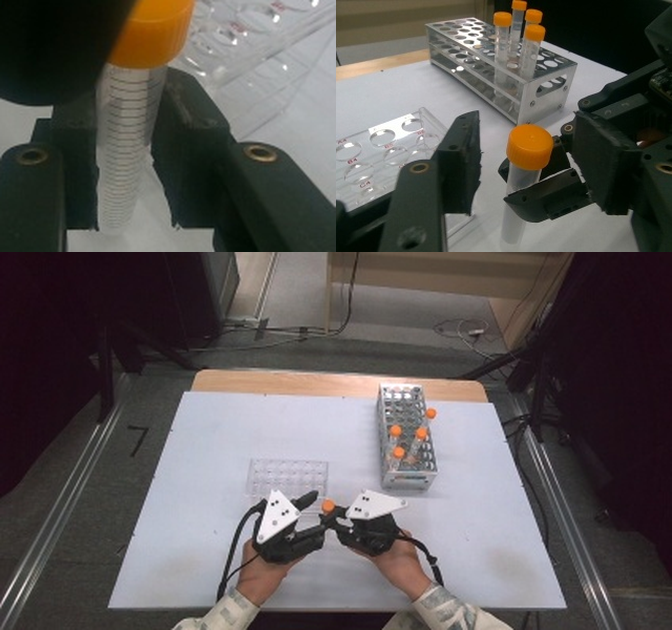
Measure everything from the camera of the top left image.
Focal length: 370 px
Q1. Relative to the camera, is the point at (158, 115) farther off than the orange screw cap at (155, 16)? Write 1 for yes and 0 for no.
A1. 1

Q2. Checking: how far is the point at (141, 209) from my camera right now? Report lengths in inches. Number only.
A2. 6.7

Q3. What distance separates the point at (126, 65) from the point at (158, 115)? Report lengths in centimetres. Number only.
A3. 2.7

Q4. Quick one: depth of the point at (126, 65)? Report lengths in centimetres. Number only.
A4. 6.5

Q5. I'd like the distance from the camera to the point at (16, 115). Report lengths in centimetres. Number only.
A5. 18.8

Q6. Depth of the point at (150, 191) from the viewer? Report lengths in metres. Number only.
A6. 0.177

